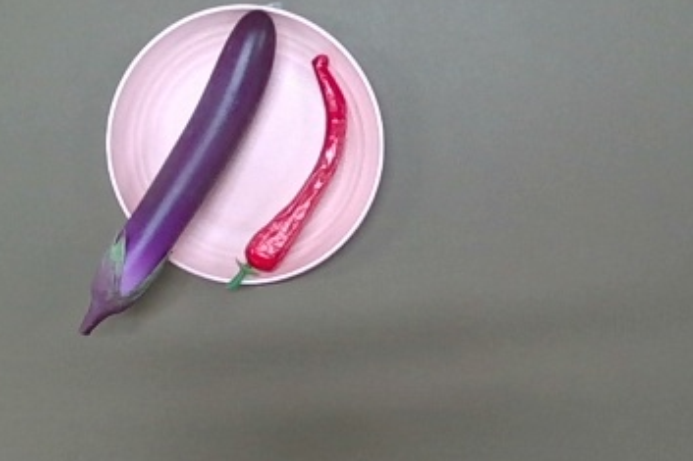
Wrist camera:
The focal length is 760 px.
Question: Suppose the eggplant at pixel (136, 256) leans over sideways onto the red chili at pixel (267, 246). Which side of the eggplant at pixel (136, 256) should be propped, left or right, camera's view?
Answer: right

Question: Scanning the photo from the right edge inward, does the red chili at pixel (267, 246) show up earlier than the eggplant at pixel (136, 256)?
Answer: yes

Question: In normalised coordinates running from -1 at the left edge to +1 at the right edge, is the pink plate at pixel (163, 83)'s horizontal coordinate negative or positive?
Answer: negative

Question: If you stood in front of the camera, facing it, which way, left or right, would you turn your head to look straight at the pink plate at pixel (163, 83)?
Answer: right

